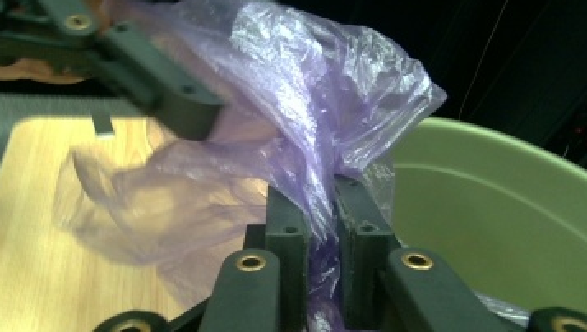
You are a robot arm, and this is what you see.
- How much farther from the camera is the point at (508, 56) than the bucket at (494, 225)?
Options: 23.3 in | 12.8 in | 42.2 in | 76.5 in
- 42.2 in
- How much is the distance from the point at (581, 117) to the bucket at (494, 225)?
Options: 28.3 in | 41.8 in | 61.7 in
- 61.7 in
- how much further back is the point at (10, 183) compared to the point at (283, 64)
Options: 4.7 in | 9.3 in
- 9.3 in
